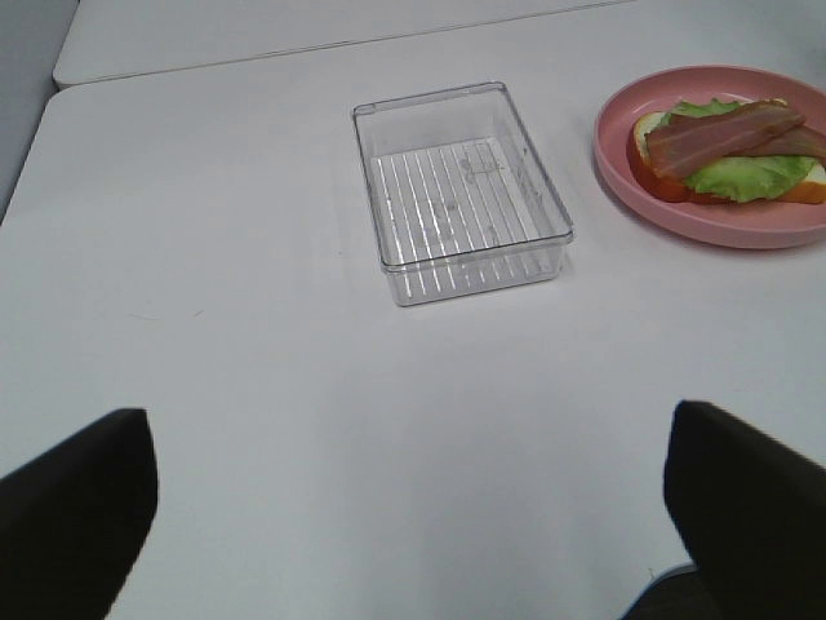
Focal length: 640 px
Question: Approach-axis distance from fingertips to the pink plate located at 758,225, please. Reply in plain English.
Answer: To be level with the pink plate located at 758,225, the gripper must still advance 35cm.

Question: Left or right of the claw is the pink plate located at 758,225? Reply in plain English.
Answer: Relative to my fingers, the pink plate located at 758,225 is on my right.

